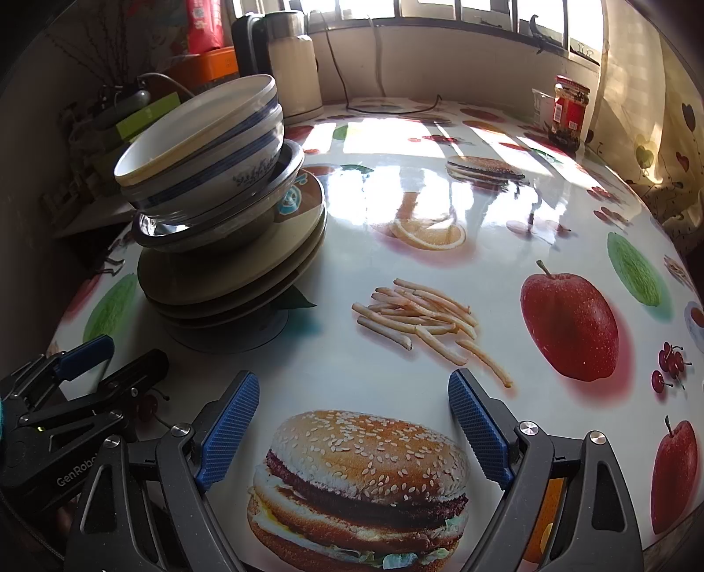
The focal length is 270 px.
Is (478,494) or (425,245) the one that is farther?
(425,245)

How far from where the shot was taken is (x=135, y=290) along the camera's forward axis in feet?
0.618

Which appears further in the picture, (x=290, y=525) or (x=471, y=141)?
(x=471, y=141)

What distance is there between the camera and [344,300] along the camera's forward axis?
0.156 metres

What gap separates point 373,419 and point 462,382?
0.042 meters

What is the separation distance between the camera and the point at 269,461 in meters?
0.103

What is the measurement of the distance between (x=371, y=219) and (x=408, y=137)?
19.6 centimetres

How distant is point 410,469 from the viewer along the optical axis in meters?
0.096

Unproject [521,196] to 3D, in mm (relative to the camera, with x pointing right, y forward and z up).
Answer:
(161, 207, 98)

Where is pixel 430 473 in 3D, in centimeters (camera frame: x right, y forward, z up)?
(3.4, 9.4, -7.3)

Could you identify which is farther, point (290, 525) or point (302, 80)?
point (302, 80)

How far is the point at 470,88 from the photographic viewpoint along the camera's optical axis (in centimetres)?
44.8

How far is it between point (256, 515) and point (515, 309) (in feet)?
0.568

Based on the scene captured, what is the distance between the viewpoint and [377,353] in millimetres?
133

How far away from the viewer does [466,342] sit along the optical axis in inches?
5.14

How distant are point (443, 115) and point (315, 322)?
462mm

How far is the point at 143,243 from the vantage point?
0.383 feet
